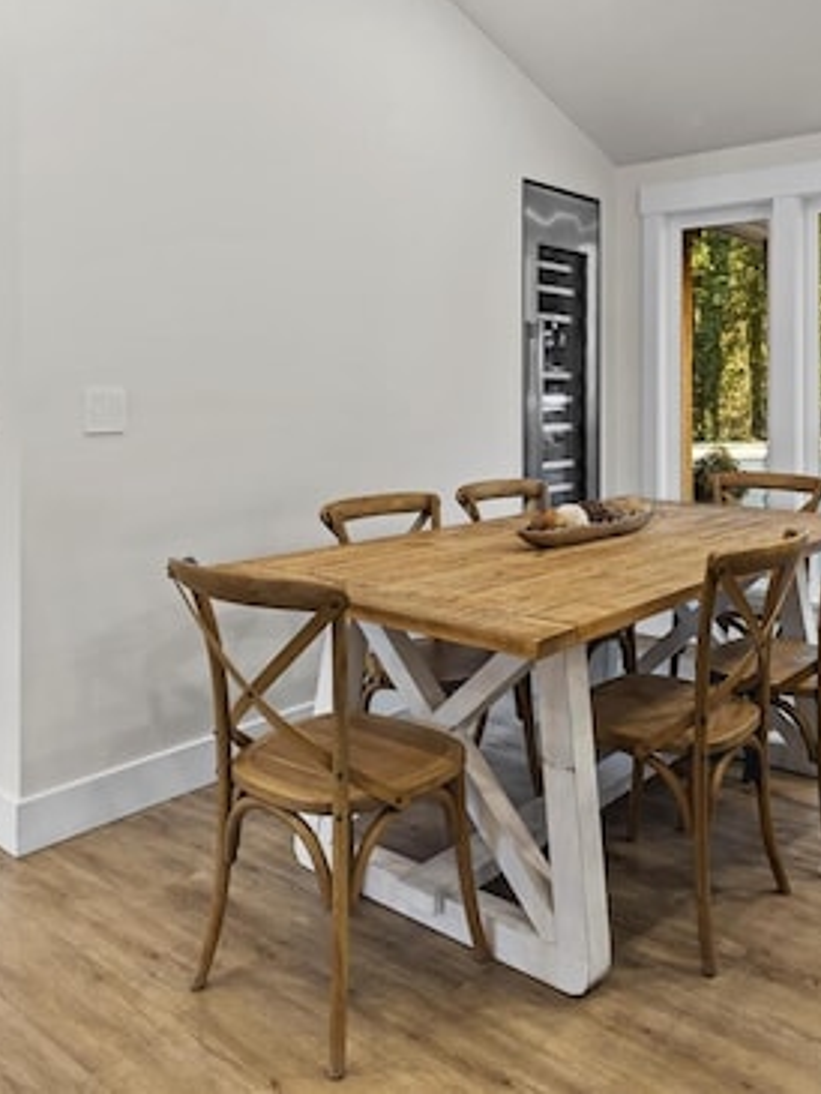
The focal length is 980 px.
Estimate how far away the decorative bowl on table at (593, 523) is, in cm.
279.5
